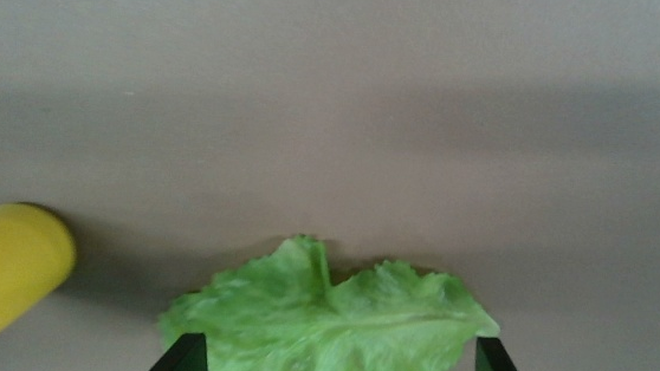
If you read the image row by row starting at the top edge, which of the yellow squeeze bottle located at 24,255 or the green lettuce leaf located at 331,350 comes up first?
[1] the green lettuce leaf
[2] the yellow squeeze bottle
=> 2
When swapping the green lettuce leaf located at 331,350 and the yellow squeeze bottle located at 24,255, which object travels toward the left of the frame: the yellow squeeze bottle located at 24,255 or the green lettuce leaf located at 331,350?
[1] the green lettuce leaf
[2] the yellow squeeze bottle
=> 1
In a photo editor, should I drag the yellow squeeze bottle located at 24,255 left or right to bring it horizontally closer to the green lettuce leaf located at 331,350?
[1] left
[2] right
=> 2
